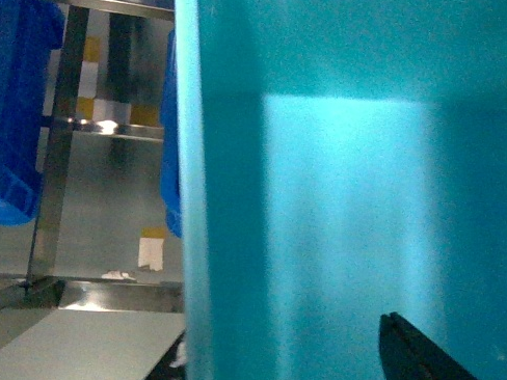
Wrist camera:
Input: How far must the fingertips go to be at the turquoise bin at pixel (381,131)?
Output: Close to 0.116 m.
